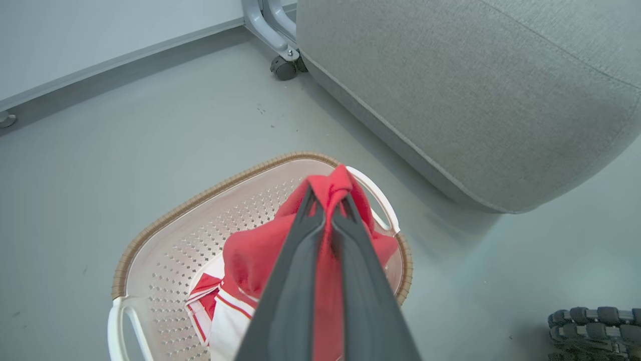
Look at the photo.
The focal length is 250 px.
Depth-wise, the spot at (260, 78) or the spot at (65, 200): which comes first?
spot at (65, 200)
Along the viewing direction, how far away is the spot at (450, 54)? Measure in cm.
30.1
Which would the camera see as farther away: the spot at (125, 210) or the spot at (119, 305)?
spot at (125, 210)
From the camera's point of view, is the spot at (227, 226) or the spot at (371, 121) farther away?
spot at (371, 121)
